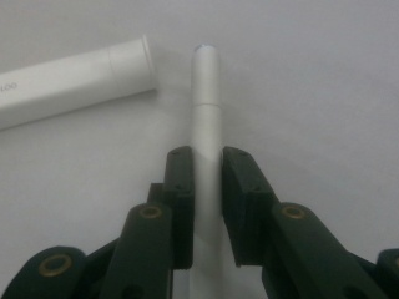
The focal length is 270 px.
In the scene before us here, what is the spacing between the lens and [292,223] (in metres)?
0.063

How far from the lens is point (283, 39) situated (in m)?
0.155

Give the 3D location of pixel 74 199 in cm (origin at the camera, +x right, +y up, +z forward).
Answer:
(-6.0, -2.4, 12.5)

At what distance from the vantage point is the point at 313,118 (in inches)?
5.55

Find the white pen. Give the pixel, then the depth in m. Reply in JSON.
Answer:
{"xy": [206, 105], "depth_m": 0.091}

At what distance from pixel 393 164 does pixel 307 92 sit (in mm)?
53

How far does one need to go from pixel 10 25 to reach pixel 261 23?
0.148 m

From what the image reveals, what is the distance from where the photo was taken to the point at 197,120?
0.298ft

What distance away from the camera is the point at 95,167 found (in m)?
0.130

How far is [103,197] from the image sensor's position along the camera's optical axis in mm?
126

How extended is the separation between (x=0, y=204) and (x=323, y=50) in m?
0.185

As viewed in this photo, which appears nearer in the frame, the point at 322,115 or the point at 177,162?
the point at 177,162

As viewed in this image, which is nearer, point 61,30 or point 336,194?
point 336,194

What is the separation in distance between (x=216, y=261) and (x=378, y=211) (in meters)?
0.089

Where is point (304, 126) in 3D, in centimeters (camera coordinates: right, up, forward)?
(5.3, 1.2, 14.0)

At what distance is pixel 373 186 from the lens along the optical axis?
0.432ft

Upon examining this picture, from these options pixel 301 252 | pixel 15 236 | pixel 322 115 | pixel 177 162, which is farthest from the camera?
pixel 322 115

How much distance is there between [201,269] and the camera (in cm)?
8.2

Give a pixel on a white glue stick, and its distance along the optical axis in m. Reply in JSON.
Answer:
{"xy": [60, 83], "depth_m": 0.117}
